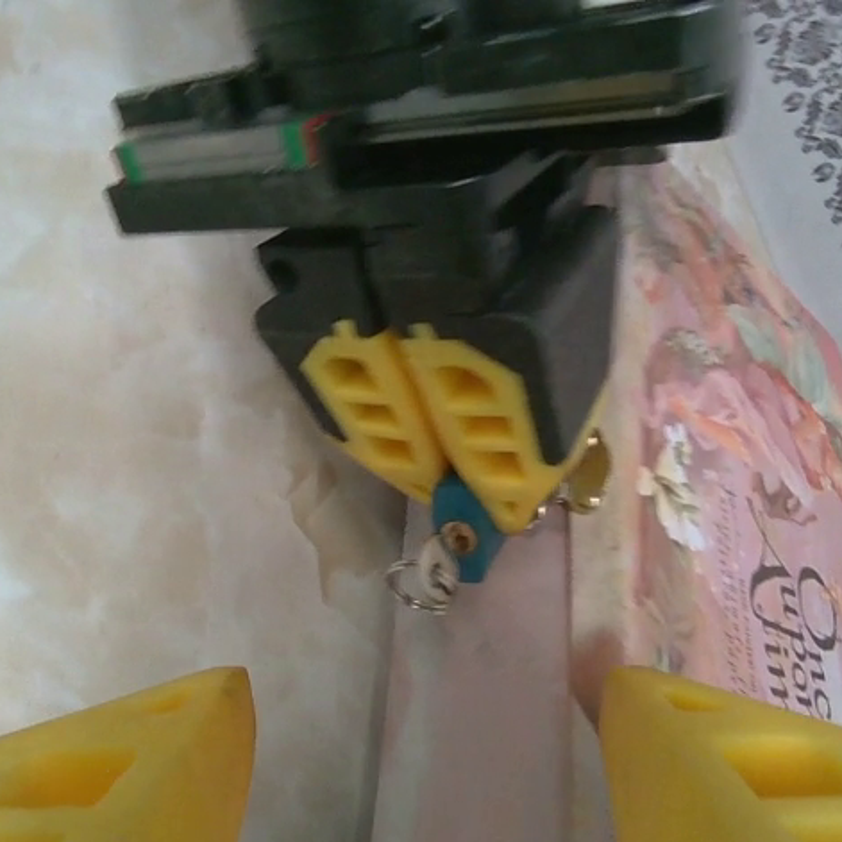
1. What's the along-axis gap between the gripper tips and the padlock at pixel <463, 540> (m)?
Approximately 0.064 m.
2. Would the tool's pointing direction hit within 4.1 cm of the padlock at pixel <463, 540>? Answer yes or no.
Yes.
